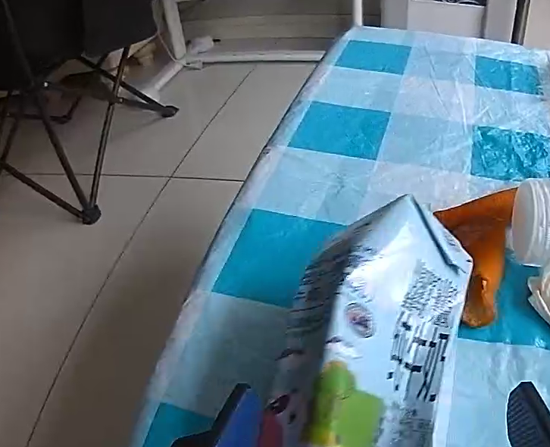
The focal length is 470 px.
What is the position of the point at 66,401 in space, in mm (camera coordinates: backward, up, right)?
(-667, -269, -353)

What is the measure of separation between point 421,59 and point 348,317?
29.8 cm

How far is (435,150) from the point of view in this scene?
0.27m

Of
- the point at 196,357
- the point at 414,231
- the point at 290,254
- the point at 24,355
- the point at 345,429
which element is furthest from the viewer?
the point at 24,355

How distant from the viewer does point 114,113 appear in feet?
4.29

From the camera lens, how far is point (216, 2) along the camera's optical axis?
4.870ft

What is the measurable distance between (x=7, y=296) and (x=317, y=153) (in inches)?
33.36

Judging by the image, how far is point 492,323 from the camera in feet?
0.58

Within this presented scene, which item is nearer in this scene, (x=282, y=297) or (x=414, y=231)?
(x=414, y=231)

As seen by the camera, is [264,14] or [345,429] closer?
[345,429]

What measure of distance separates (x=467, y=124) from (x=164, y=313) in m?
0.61

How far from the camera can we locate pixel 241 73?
1371 millimetres

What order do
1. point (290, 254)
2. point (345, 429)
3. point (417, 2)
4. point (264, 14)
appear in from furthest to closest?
point (264, 14) → point (417, 2) → point (290, 254) → point (345, 429)

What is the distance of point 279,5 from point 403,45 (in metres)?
1.19

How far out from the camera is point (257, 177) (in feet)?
0.88

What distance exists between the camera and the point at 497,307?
7.21 inches

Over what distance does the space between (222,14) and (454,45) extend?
131.8 centimetres

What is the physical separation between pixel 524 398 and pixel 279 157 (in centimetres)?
21.1

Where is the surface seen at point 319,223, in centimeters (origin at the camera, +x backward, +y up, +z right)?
(-23.5, 0.0, 2.2)

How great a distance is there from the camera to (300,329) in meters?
0.14

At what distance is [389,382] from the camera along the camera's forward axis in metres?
0.12

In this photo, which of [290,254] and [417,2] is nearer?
[290,254]

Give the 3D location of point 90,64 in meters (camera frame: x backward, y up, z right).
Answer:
(-1.196, 0.448, -0.536)
